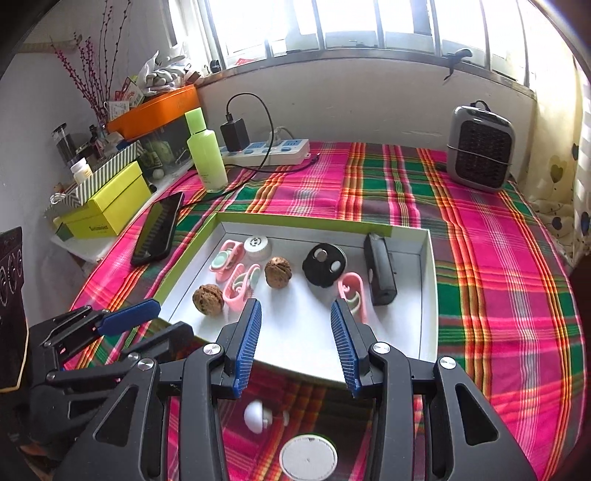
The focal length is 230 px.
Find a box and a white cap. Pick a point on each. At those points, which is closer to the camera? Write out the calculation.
Box: pixel (109, 209), depth ~ 33.7 cm
White cap: pixel (257, 246), depth ~ 23.5 cm
Comparison: 23.5 < 33.7
Closer to the camera: white cap
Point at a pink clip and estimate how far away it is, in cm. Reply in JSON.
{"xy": [349, 284], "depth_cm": 19.2}
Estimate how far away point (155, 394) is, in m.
0.05
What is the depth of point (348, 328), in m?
0.09
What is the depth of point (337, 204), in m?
0.29
